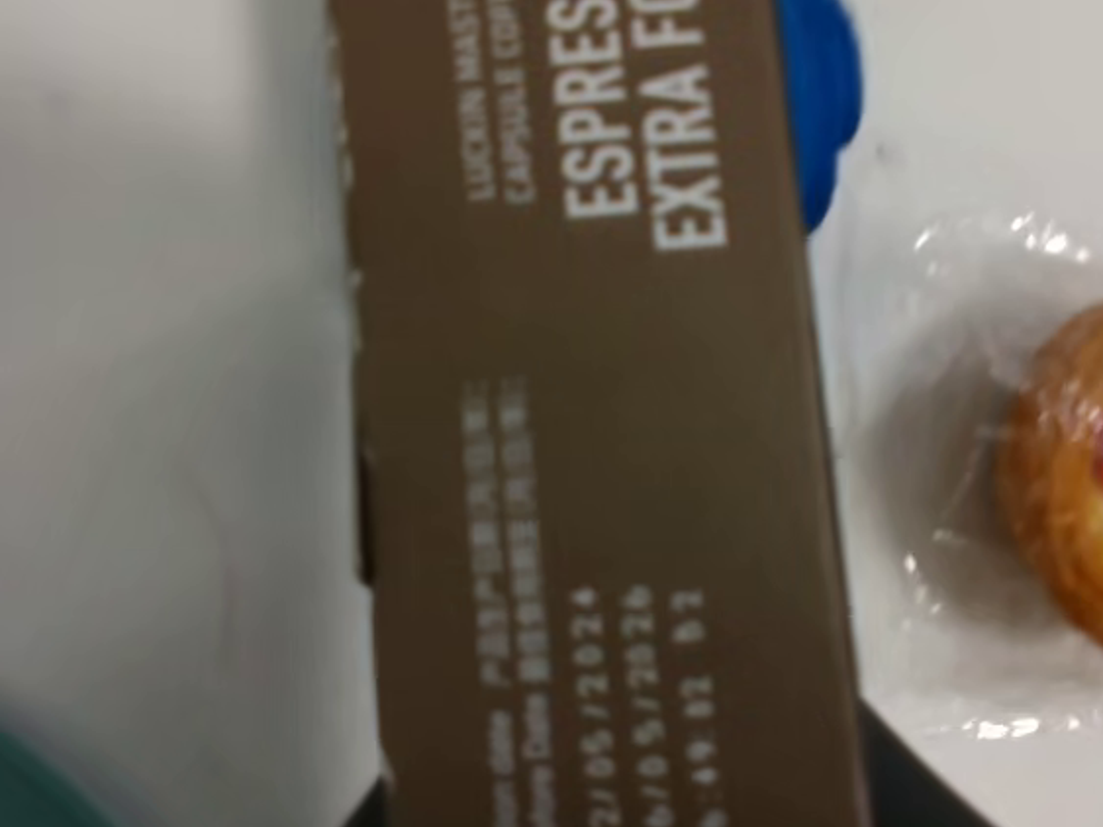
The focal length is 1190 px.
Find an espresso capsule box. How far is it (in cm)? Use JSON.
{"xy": [588, 479], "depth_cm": 7.8}
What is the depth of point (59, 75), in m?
0.167
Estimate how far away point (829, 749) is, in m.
0.077
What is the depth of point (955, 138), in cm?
21.7
